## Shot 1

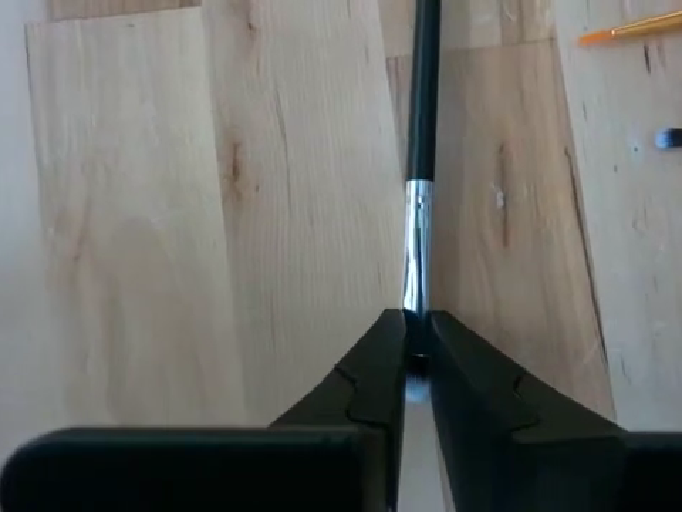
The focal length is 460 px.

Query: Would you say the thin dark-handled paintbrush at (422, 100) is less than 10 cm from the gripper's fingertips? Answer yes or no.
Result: yes
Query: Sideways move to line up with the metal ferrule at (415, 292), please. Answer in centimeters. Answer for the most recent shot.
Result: left by 0.2
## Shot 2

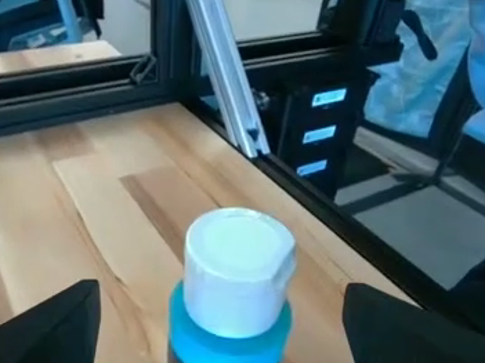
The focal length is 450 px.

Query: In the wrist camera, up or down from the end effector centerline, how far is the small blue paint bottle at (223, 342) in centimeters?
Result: down by 1.0
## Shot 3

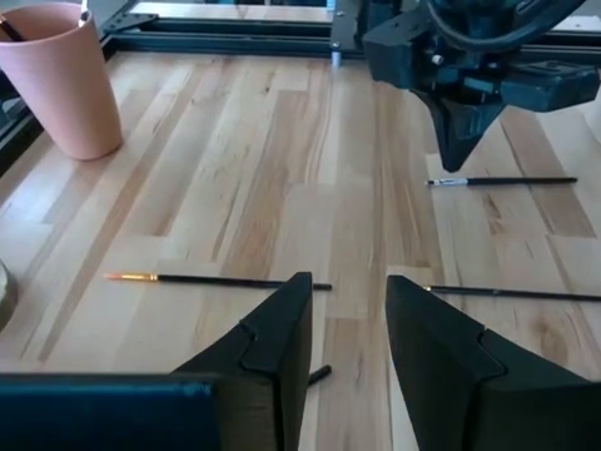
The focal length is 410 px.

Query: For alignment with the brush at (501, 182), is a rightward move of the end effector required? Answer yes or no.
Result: yes
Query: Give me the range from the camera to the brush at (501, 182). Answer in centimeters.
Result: 37.8
